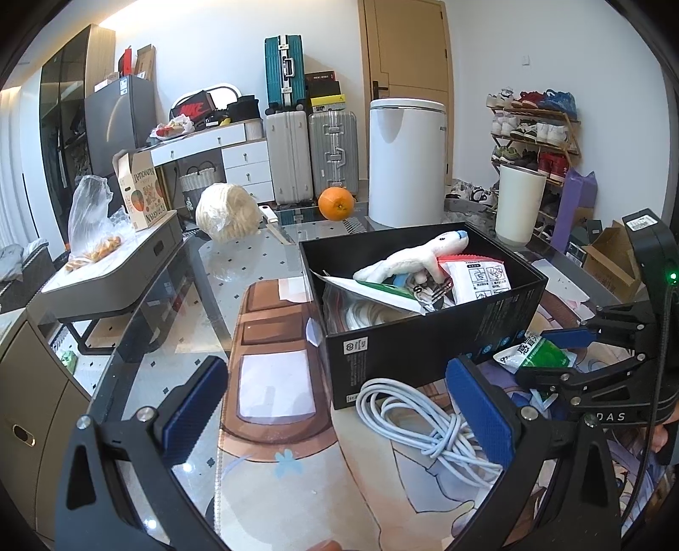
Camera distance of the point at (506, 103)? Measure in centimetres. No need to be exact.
about 114 centimetres
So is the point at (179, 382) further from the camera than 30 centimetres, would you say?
no
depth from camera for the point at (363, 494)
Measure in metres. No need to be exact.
about 0.11 metres
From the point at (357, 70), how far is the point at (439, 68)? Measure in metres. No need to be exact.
about 0.84 metres
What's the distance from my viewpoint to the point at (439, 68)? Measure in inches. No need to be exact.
about 69 inches
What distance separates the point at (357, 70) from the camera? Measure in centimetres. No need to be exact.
about 173 centimetres
